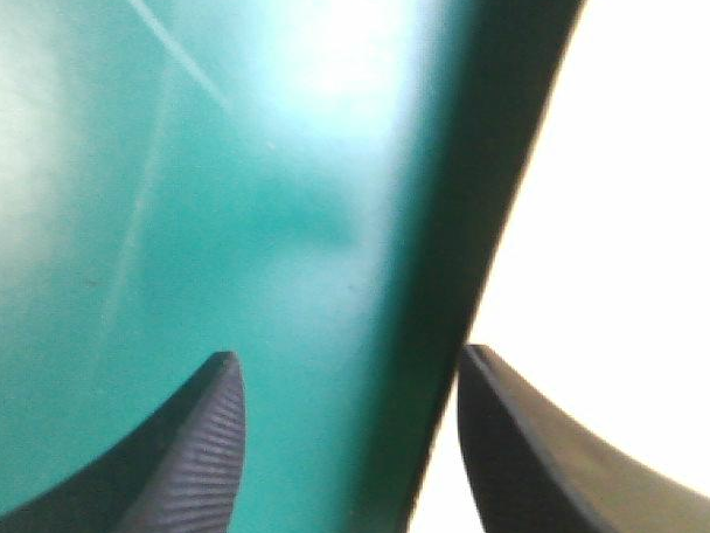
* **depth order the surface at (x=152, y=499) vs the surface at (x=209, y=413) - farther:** The surface at (x=209, y=413)
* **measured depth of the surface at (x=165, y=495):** 7.4 cm
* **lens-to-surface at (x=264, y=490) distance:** 18.8 cm
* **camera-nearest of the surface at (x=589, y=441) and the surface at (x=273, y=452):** The surface at (x=589, y=441)
